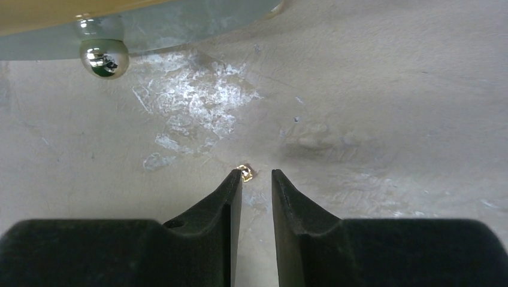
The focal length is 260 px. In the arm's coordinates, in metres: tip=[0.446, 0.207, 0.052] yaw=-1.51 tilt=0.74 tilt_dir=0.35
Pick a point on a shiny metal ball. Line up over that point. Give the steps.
Shiny metal ball: pixel (103, 52)
Spot straight below the gripper: (270, 158)
Error right in the image ≈ -0.070 m
Error up in the image ≈ 0.065 m
Image right, in the arm's axes = (cos(yaw), sin(yaw)) = (cos(-1.51), sin(-1.51)) = (0.061, -0.998)
Image up, in the arm's axes = (-sin(yaw), cos(yaw)) = (0.998, 0.061)
Move = error right × image right + error up × image up = -0.070 × (0.061, -0.998) + 0.065 × (0.998, 0.061) = (0.061, 0.074) m
New position = tip + move = (0.446, 0.207) + (0.061, 0.074) = (0.507, 0.281) m
Length of the move = √(0.061² + 0.074²) = 0.096 m
Already lined up (within 0.02 m)? 0.096 ≥ 0.02, so no
